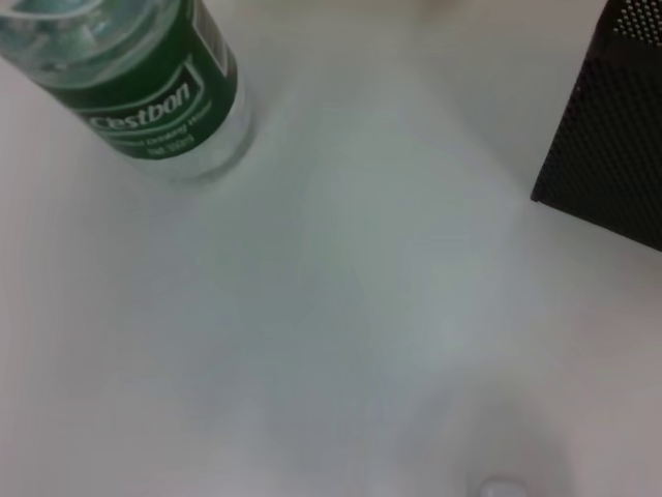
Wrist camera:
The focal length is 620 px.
The estimated depth of the spot at x=62, y=37 from the camera is 16.4cm.
The real-world distance between the spot at x=197, y=278 and the spot at x=248, y=121 is approximately 6.5cm.
The camera is separated from the spot at x=560, y=296 by 22.3cm.
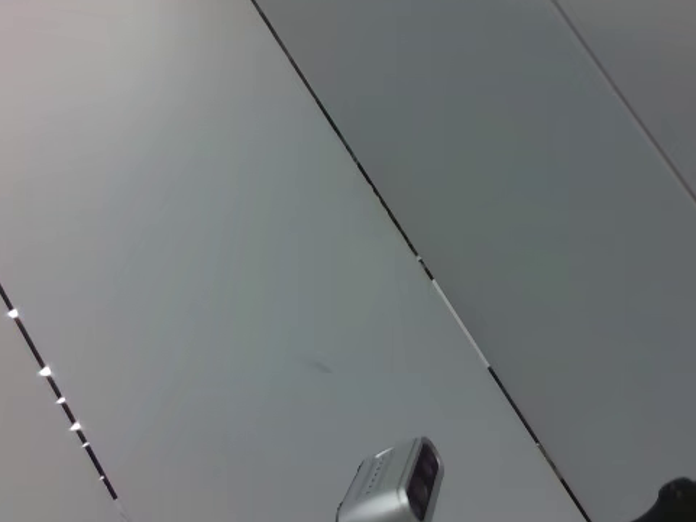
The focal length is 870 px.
The estimated depth of the spot at x=65, y=485 from the camera is 81.9cm.
The real-world distance between the spot at x=475, y=207 and the spot at x=378, y=203 is approximately 16.7cm.
The camera is separated from the spot at x=71, y=252 by 88.7cm.
